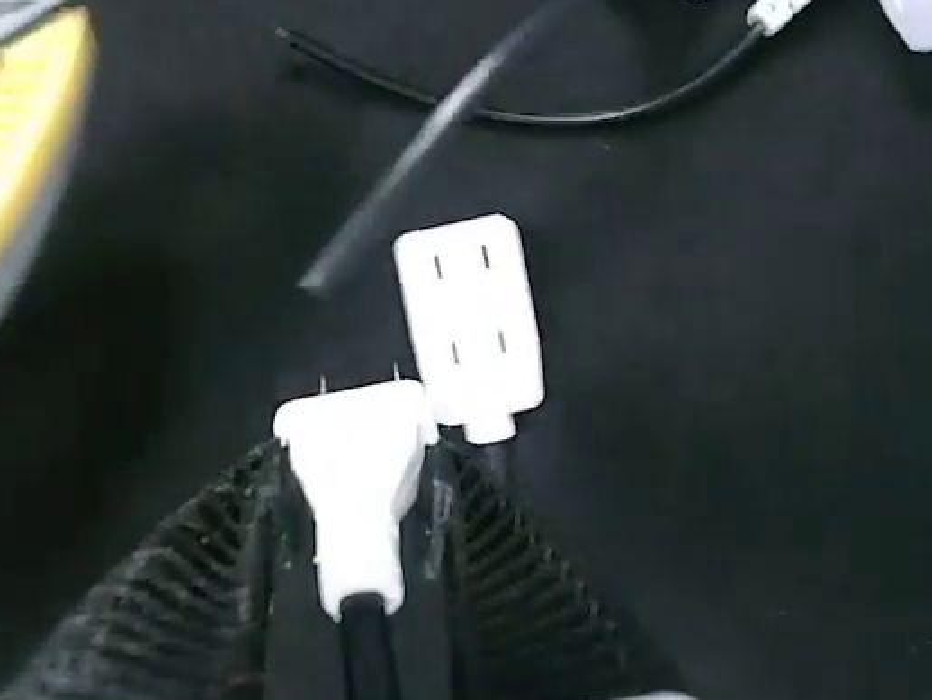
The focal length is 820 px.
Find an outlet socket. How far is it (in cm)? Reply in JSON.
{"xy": [468, 317], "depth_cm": 20.4}
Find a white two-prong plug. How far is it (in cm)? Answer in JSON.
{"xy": [355, 481], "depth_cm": 12.5}
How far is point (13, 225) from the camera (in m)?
0.135
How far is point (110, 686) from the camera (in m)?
0.083
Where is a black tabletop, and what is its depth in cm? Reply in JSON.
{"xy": [778, 537], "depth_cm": 23.4}
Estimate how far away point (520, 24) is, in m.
0.205
